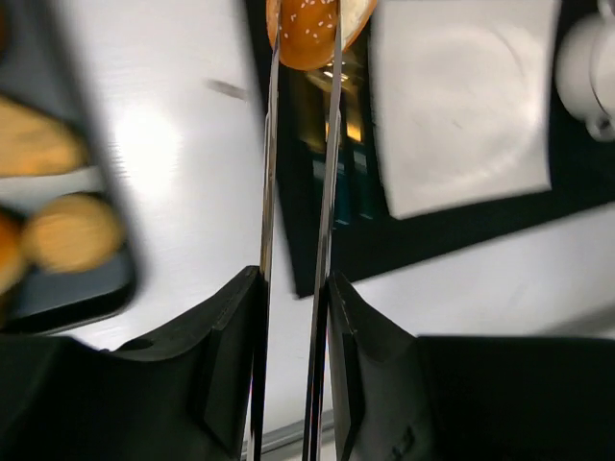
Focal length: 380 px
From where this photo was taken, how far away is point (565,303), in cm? 54.5 cm
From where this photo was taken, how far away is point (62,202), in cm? 30.2 cm
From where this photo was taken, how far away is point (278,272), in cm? 40.0 cm
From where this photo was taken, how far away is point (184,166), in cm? 34.8 cm
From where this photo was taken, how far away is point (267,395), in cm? 43.6 cm
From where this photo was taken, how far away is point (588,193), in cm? 48.9 cm
